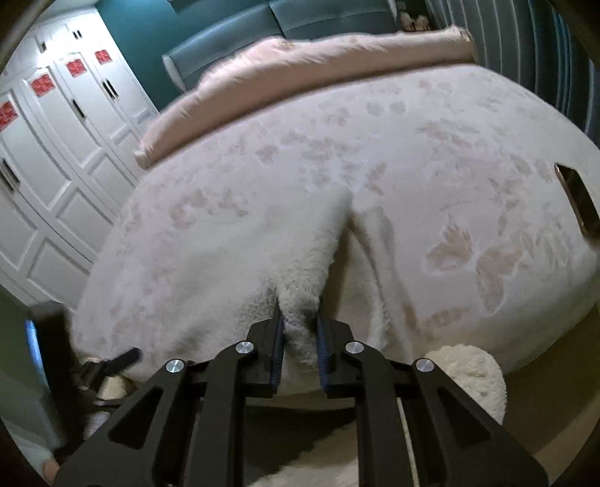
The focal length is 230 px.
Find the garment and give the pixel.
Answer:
(300, 270)

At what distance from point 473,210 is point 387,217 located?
0.413ft

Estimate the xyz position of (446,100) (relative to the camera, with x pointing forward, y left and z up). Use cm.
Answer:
(44.0, -40.5, 39.8)

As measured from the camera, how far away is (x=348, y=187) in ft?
1.137

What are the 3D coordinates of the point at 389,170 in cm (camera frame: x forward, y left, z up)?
(33.8, -14.6, 11.9)

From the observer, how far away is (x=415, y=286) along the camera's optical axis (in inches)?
8.72

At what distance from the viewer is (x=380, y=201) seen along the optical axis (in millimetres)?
307

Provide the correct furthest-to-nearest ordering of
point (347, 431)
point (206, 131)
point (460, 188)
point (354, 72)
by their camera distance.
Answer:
point (206, 131) → point (354, 72) → point (460, 188) → point (347, 431)

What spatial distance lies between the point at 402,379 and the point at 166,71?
2.382 metres

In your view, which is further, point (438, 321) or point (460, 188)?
point (460, 188)

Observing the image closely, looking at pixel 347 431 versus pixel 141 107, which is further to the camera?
pixel 141 107

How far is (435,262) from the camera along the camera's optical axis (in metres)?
0.226

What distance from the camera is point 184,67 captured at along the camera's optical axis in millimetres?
1274

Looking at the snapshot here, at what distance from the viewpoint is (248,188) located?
0.449 m

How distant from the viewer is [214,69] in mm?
1236

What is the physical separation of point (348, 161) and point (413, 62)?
2.507ft

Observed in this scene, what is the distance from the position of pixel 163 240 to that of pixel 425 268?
509mm

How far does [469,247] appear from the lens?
8.56 inches
